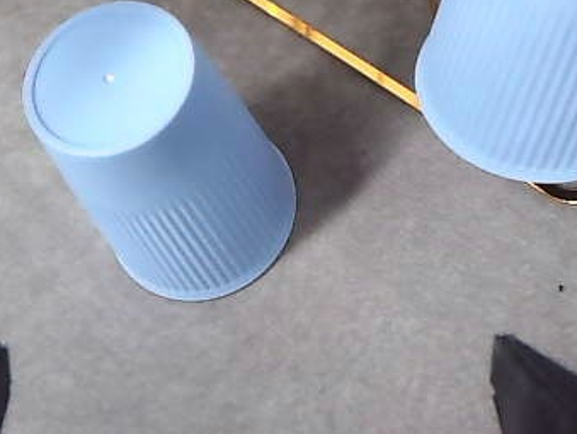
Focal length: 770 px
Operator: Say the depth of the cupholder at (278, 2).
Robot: 36.0 centimetres
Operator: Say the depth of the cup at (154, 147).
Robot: 22.4 centimetres
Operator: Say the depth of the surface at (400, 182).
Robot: 31.5 centimetres
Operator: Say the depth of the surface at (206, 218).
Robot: 26.5 centimetres
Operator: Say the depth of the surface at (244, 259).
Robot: 29.7 centimetres
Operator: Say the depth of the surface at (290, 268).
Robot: 30.9 centimetres
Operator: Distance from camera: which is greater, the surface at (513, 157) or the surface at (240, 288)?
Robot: The surface at (240, 288)
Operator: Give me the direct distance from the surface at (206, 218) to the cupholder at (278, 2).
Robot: 14.2 centimetres
